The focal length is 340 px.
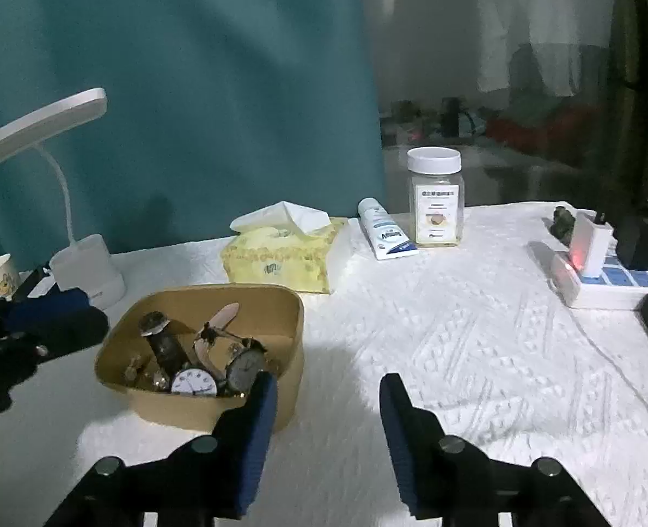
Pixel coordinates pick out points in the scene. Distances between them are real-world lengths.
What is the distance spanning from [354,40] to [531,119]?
1.047m

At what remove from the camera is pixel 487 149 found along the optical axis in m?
1.035

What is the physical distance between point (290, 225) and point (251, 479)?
0.930ft

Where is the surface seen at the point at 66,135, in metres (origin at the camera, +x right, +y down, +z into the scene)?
(-0.393, -0.207, 0.370)

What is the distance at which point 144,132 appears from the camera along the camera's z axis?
1.244 ft

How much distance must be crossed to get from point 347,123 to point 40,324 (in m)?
0.368

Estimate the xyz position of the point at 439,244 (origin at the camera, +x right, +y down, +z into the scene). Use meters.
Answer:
(0.142, -0.025, 0.393)

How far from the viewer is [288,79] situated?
33.8 centimetres

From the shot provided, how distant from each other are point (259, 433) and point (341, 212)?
0.413 metres

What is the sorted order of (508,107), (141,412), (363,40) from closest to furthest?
(141,412)
(363,40)
(508,107)

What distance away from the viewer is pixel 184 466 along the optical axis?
6.4cm

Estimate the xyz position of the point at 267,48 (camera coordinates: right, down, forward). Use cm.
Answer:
(-6.2, -24.2, 31.3)

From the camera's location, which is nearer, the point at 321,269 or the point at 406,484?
the point at 406,484

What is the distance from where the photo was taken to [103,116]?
1.174 ft

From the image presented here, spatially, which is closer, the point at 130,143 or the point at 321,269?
the point at 321,269

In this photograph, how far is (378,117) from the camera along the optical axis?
383mm

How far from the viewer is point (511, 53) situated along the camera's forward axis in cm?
90.0

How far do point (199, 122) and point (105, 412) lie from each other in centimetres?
34.3

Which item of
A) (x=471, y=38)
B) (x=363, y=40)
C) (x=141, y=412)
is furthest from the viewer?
(x=471, y=38)

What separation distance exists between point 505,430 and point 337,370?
138 mm

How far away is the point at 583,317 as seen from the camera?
0.253 metres

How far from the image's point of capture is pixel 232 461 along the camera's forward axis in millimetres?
70

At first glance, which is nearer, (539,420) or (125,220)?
(539,420)
